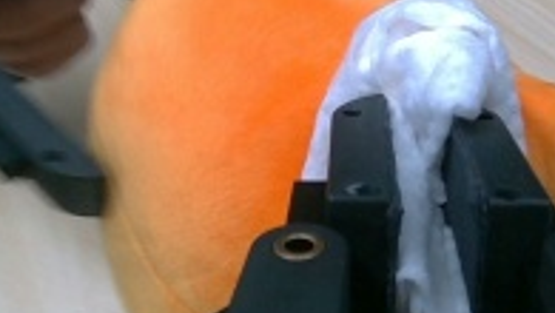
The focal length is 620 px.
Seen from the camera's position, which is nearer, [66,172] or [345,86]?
[345,86]

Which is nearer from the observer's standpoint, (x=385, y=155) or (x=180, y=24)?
(x=385, y=155)

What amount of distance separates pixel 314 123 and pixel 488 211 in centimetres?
5.0

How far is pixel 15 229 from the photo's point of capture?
27.3 centimetres

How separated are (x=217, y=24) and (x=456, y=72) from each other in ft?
0.195

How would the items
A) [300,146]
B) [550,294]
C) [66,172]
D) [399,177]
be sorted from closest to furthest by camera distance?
1. [550,294]
2. [399,177]
3. [300,146]
4. [66,172]

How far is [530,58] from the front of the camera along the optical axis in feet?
0.933

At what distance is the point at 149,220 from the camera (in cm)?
12.7

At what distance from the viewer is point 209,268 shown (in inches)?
4.57

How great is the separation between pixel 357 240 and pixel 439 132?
0.027 metres

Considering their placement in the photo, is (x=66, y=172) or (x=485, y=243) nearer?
(x=485, y=243)

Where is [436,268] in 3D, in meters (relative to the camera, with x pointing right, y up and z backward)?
(0.022, -0.015, -0.084)

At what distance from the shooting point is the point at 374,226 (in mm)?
73

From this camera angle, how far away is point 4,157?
148 mm

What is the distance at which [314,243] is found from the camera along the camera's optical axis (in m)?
0.070

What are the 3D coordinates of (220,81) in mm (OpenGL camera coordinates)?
(-11, 15, -125)

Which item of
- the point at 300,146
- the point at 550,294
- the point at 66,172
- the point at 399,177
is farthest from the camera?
the point at 66,172

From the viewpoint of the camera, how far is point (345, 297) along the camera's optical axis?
0.062 meters

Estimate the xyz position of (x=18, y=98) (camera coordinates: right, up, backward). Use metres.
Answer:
(-0.060, 0.014, -0.151)

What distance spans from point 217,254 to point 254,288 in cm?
5.3

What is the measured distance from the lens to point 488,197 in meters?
0.071
